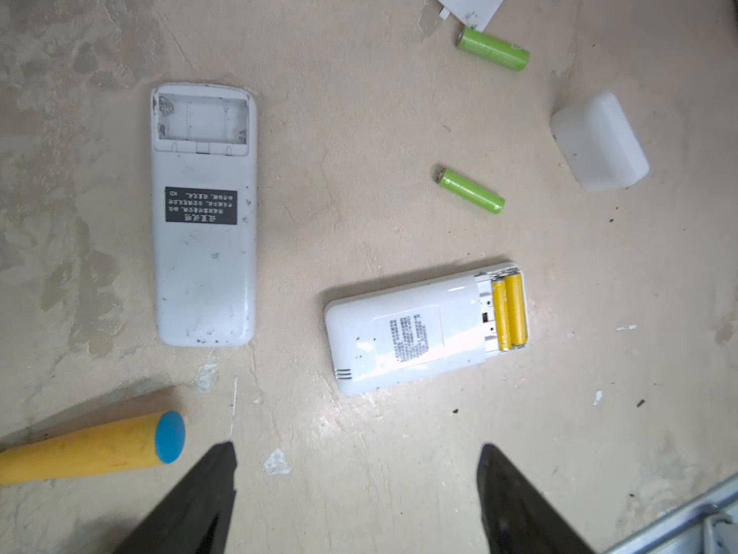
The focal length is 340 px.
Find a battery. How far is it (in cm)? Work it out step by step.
Location: (482, 45)
Edges: (459, 36), (527, 63)
Size in pixels = √((527 − 459)² + (63 − 36)²) = 73 px
Physical size ≈ 4.4 cm
Depth = focal length × physical size / size in pixels = 340 × 4.4 / 73 = 20.5 cm
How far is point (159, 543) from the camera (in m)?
0.063
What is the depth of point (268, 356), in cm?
21.2
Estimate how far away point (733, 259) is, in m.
0.241
